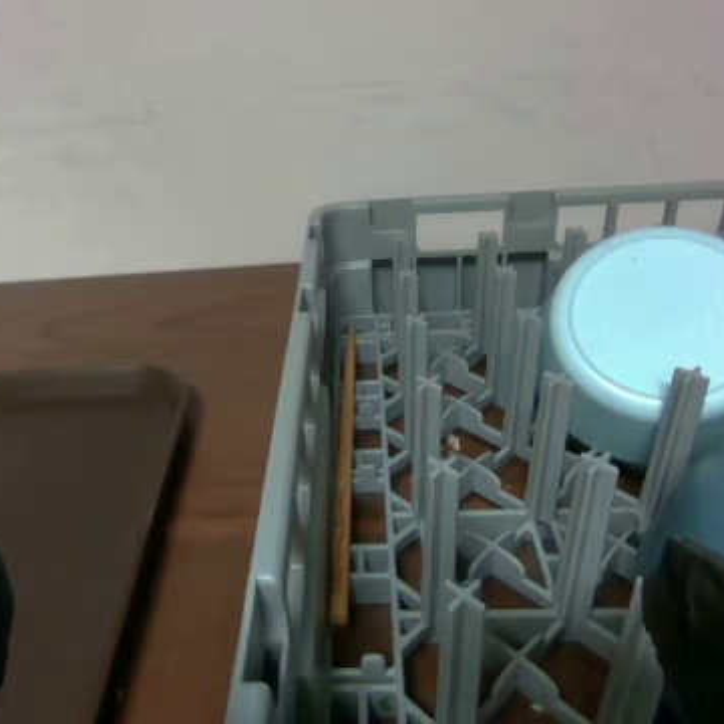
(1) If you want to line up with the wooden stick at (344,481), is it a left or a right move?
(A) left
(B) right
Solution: (B) right
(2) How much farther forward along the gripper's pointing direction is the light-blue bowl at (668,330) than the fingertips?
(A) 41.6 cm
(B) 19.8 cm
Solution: (B) 19.8 cm
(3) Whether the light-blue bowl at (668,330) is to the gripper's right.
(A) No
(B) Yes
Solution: (B) Yes
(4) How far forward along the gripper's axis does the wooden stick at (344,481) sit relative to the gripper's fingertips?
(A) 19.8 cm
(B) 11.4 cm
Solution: (A) 19.8 cm
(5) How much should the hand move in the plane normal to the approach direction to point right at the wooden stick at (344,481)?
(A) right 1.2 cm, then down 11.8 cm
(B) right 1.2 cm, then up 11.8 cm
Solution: (A) right 1.2 cm, then down 11.8 cm
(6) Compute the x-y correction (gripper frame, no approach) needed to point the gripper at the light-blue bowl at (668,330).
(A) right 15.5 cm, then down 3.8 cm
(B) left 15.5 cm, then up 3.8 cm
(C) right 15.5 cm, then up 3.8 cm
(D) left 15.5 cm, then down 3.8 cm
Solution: (A) right 15.5 cm, then down 3.8 cm
